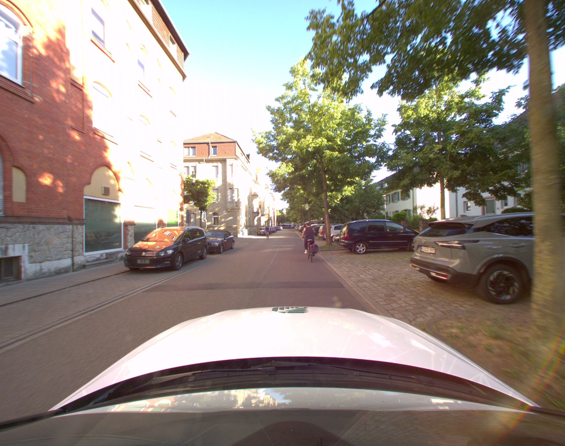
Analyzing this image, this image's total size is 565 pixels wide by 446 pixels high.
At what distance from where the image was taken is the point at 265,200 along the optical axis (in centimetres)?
6637

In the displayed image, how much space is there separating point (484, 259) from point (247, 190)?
38633 mm

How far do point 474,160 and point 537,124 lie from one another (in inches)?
482

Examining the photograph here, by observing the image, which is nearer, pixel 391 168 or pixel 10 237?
pixel 10 237

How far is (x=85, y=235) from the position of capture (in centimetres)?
872

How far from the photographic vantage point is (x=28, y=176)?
21.8ft

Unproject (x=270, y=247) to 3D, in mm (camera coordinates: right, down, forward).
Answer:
(-872, 1808, 16373)

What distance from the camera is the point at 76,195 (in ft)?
27.4

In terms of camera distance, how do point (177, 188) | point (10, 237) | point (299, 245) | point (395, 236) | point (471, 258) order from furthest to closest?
point (299, 245)
point (177, 188)
point (395, 236)
point (10, 237)
point (471, 258)

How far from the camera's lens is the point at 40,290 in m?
5.52

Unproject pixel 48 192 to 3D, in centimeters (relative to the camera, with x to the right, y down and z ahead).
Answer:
(-749, -96, 715)

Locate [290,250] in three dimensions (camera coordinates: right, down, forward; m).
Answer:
(0.56, 1.76, 14.34)

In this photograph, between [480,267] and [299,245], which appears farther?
[299,245]

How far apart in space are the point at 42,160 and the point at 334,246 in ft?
43.6

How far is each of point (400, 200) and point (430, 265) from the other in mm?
30356

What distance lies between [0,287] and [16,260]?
828 millimetres

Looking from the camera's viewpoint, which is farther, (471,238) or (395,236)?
(395,236)

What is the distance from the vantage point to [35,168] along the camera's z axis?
6.78 metres

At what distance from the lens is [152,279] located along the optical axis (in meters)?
6.74

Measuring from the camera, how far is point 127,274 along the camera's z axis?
756 cm

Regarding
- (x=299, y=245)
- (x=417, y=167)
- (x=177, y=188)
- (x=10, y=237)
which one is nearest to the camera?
(x=10, y=237)

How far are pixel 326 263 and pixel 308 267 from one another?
113 centimetres

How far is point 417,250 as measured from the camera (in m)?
5.13
